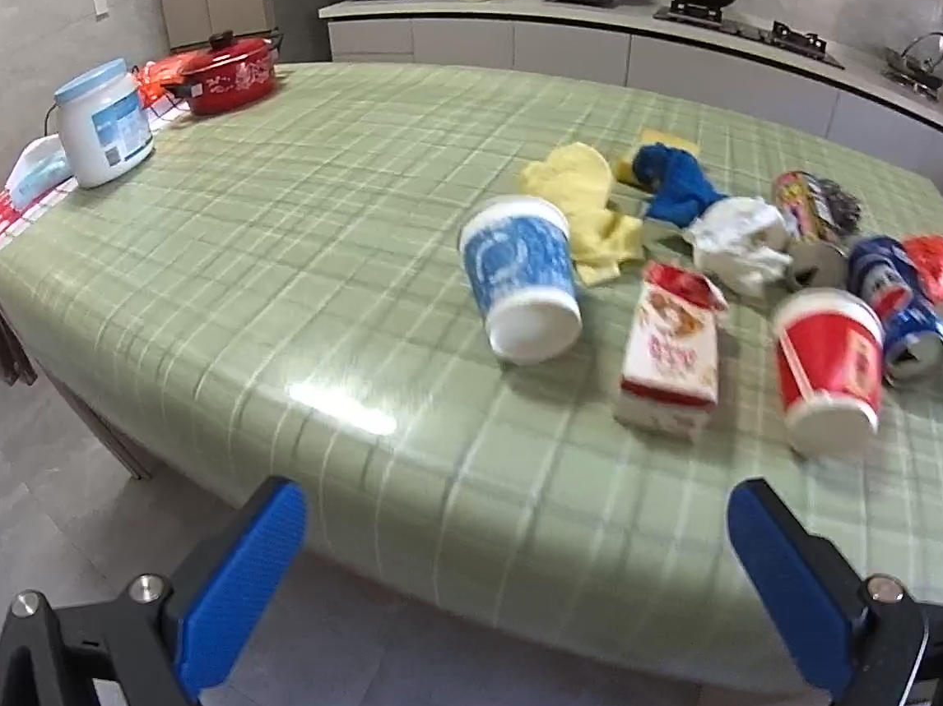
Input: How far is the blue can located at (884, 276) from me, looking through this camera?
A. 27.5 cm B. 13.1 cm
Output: A
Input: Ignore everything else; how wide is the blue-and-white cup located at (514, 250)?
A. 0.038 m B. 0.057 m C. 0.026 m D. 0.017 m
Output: B
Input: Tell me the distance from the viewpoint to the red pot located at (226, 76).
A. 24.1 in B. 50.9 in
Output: A
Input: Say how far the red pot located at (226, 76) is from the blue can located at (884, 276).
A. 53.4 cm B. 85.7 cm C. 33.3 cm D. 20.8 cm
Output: B
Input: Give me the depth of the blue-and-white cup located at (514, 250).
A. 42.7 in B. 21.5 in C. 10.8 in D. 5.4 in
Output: C
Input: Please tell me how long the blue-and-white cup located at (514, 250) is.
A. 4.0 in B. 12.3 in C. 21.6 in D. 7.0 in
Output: A
